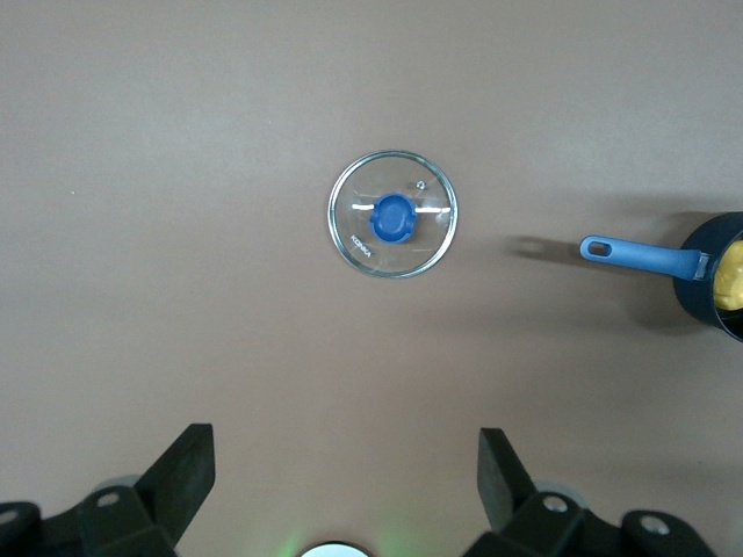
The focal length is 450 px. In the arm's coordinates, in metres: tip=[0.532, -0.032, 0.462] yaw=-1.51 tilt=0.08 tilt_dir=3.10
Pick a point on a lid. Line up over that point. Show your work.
Lid: pixel (392, 215)
Spot straight below the gripper: (370, 272)
Offset right in the image ≈ 0.030 m
Offset up in the image ≈ 0.079 m
Image right, in the arm's axes = (cos(yaw), sin(yaw)) = (cos(-1.51), sin(-1.51)) = (0.061, -0.998)
Image up, in the arm's axes = (-sin(yaw), cos(yaw)) = (0.998, 0.061)
Move = offset right · image right + offset up · image up = 0.030 · (0.061, -0.998) + 0.079 · (0.998, 0.061) = (0.081, -0.025) m
Target = tip + move = (0.532, -0.032) + (0.081, -0.025) = (0.613, -0.057) m
Distance to move = √(0.081² + (-0.025)²) = 0.085 m
Lined up before moving (within 0.02 m)? 0.085 ≥ 0.02, so no
